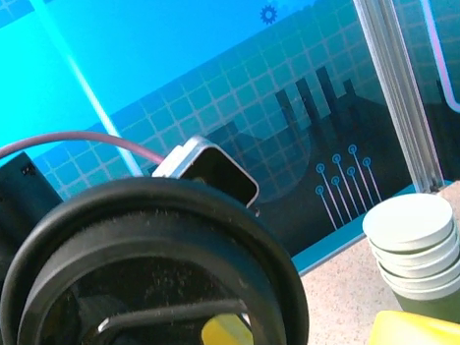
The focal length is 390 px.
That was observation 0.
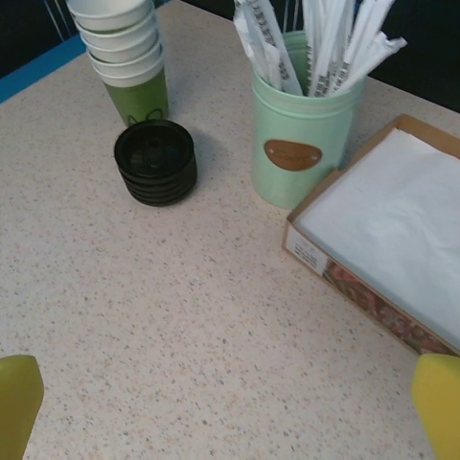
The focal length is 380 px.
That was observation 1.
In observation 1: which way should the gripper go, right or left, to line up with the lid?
left
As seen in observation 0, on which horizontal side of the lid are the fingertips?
left
